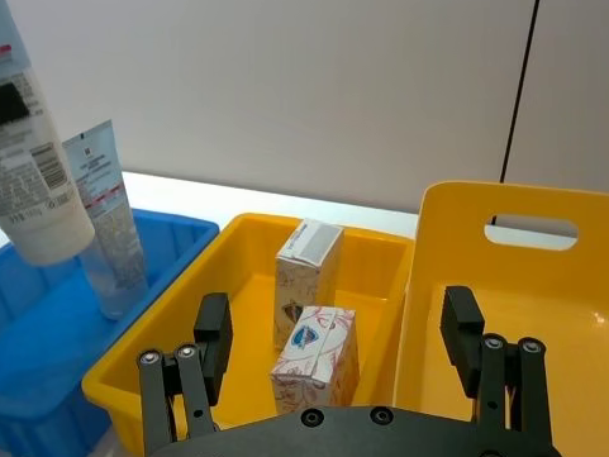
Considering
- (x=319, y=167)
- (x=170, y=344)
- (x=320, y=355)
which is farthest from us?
(x=319, y=167)

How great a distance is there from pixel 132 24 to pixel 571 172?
51.9 cm

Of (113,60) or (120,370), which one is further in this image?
(113,60)

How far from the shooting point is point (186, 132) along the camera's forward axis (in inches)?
25.95

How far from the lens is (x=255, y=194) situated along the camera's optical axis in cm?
66.3

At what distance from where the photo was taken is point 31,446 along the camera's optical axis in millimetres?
322

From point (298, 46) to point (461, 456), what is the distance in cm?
49.8

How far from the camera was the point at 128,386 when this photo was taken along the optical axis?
1.134 feet

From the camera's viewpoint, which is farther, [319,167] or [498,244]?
[319,167]

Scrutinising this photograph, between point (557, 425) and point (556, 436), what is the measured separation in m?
0.010

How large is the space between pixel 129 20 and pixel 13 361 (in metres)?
0.400

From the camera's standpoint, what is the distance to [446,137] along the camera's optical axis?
532mm

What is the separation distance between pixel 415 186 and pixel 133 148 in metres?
0.396

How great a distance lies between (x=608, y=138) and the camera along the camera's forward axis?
1.539ft

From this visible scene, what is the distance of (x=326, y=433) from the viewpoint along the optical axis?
117mm

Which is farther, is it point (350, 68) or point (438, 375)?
point (350, 68)

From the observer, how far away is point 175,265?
1.398 ft

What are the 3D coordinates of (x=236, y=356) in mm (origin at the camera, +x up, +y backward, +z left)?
(-110, -423, 58)

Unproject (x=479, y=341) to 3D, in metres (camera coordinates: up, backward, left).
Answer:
(-0.035, -0.151, -0.054)

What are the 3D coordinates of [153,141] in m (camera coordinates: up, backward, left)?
(0.119, -0.687, 0.205)

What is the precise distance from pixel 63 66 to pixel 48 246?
431mm

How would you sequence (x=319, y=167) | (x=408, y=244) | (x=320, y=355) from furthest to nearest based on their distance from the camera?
(x=319, y=167)
(x=408, y=244)
(x=320, y=355)

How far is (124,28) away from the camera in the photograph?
605mm
